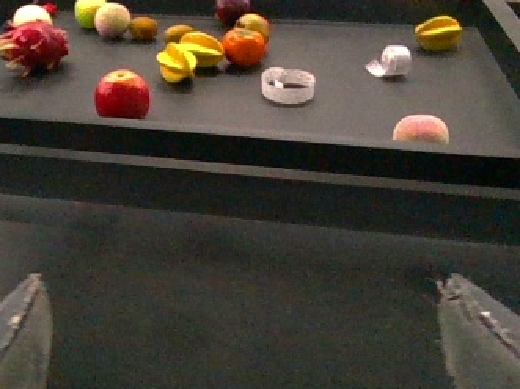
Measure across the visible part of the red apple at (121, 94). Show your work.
True size ~ 9.3 cm
Edge pixels: (95, 94), (150, 94)
Size in the image = 150 - 95 = 55 px
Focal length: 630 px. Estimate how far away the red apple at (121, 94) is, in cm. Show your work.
Distance from the camera = focal length * true size / size in the image = 630 * 9.3 / 55 = 106.5 cm
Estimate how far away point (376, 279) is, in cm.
73.2
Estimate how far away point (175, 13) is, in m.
1.59
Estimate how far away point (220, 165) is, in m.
0.83
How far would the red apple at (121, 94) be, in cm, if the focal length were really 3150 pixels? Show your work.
Distance from the camera = focal length * true size / size in the image = 3150 * 9.3 / 55 = 532.6 cm
